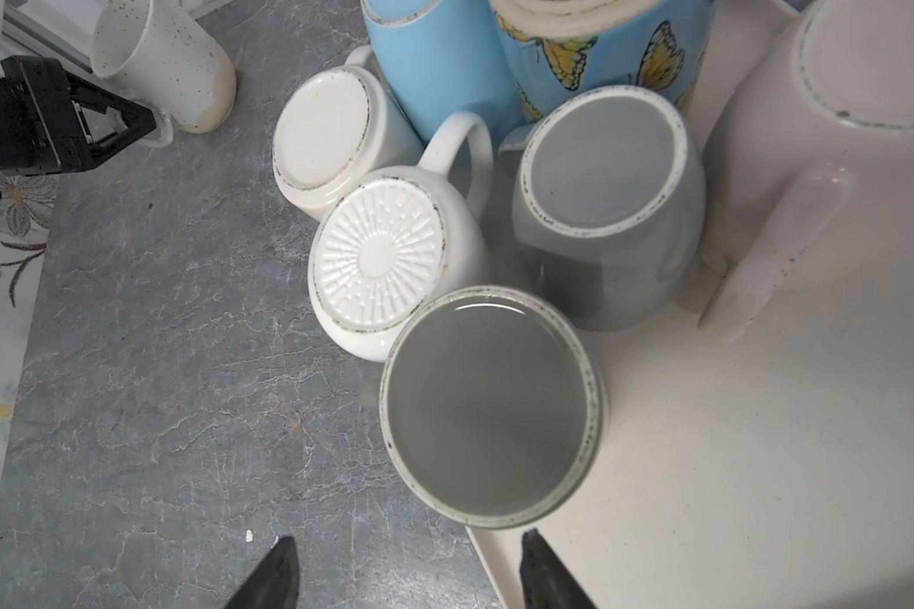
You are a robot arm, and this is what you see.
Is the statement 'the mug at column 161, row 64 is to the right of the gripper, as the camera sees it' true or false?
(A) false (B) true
(A)
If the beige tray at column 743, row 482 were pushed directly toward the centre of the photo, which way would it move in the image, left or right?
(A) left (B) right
(A)
